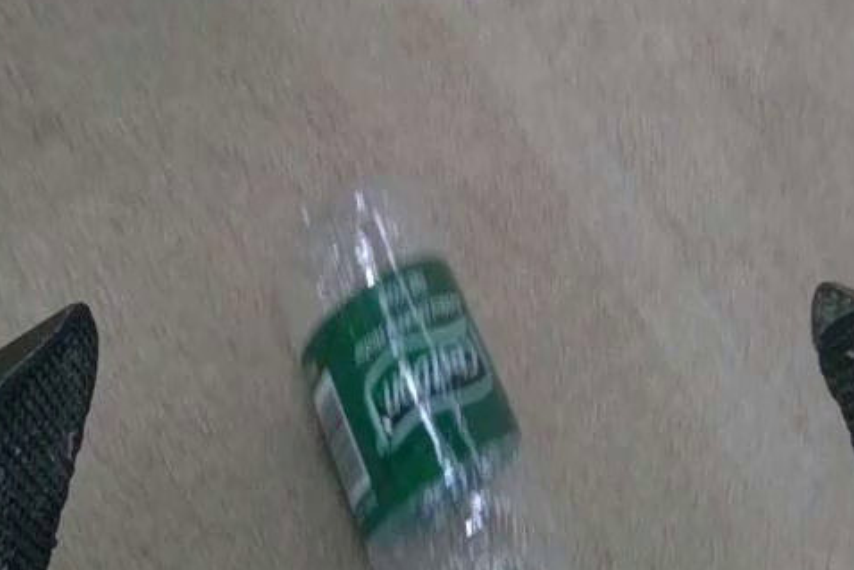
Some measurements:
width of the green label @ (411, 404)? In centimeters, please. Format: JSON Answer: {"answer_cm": 5.5}
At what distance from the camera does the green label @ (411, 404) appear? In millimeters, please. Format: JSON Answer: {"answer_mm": 263}
